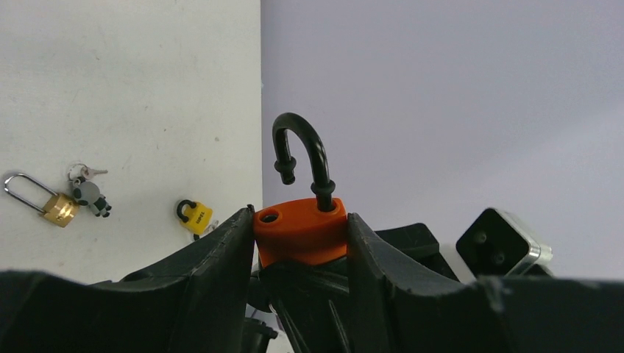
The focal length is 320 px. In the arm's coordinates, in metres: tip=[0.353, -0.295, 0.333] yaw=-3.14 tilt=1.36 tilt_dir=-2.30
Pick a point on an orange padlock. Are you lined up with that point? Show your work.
Orange padlock: pixel (299, 226)
Going straight down, the gripper lands at: (299, 216)
Gap right in the image: about -0.014 m
Gap up in the image: about -0.001 m
Image right, in the arm's axes = (cos(yaw), sin(yaw)) = (cos(-3.14), sin(-3.14)) = (-1.000, -0.002)
Image up, in the arm's axes = (-sin(yaw), cos(yaw)) = (0.002, -1.000)
Move = gap right * image right + gap up * image up = -0.014 * (-1.000, -0.002) + (-0.001) * (0.002, -1.000) = (0.014, 0.001) m
Goal = tip + move = (0.353, -0.295) + (0.014, 0.001) = (0.367, -0.294) m
Length of the move = sqrt(0.014^2 + 0.001^2) = 0.014 m
Lined up (within 0.02 m)? 0.014 < 0.02, so yes
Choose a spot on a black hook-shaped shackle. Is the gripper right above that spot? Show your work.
Black hook-shaped shackle: pixel (289, 121)
Going straight down, the gripper lands at: (299, 216)
Gap right in the image: about -0.012 m
Gap up in the image: about 0.043 m
Image right, in the arm's axes = (cos(yaw), sin(yaw)) = (cos(-3.14), sin(-3.14)) = (-1.000, -0.002)
Image up, in the arm's axes = (-sin(yaw), cos(yaw)) = (0.002, -1.000)
Move = gap right * image right + gap up * image up = -0.012 * (-1.000, -0.002) + 0.043 * (0.002, -1.000) = (0.012, -0.043) m
Goal = tip + move = (0.353, -0.295) + (0.012, -0.043) = (0.365, -0.338) m
Length of the move = sqrt(0.012^2 + (-0.043)^2) = 0.045 m
Lined up (within 0.02 m)? 0.045 >= 0.02, so no
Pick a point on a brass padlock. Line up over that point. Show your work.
Brass padlock: pixel (59, 209)
Going straight down, the gripper lands at: (299, 216)
Gap right in the image: about 0.093 m, after correcting for the viewing angle (in raw pixels, the point is left of the landing spot)
Gap up in the image: about -0.028 m, after correcting for the viewing angle (in raw pixels, the point is above the landing spot)
Image right, in the arm's axes = (cos(yaw), sin(yaw)) = (cos(-3.14), sin(-3.14)) = (-1.000, -0.002)
Image up, in the arm's axes = (-sin(yaw), cos(yaw)) = (0.002, -1.000)
Move = gap right * image right + gap up * image up = 0.093 * (-1.000, -0.002) + (-0.028) * (0.002, -1.000) = (-0.093, 0.028) m
Goal = tip + move = (0.353, -0.295) + (-0.093, 0.028) = (0.260, -0.267) m
Length of the move = sqrt((-0.093)^2 + 0.028^2) = 0.097 m
Lined up to begin with (within 0.02 m)? 0.097 >= 0.02, so no
